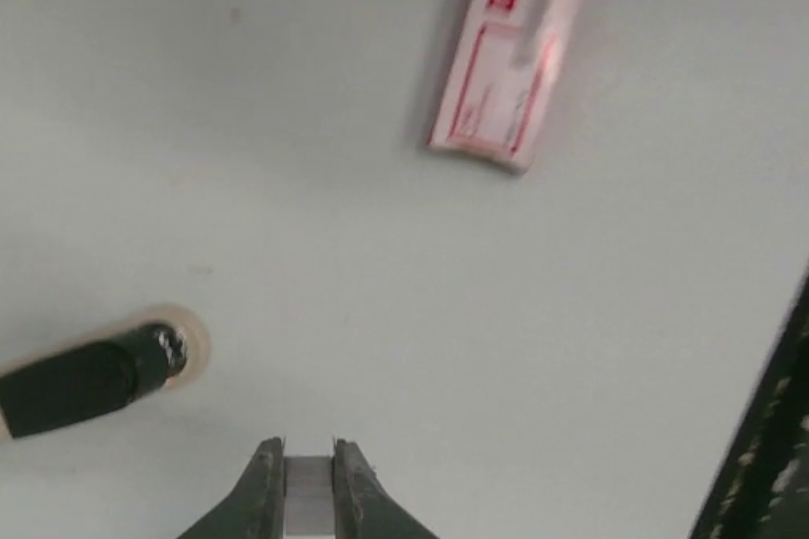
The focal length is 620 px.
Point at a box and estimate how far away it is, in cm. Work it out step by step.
Location: (523, 5)
Edges: (460, 39), (560, 69)
Size in the image = √((560 - 460)² + (69 - 39)²) = 104 px
Real size ≈ 3.8 cm
Distance from the camera = focal length · real size / size in the image = 620 · 3.8 / 104 = 22.7 cm
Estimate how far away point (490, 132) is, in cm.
23.0
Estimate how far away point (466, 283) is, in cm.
25.4
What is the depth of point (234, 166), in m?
0.26
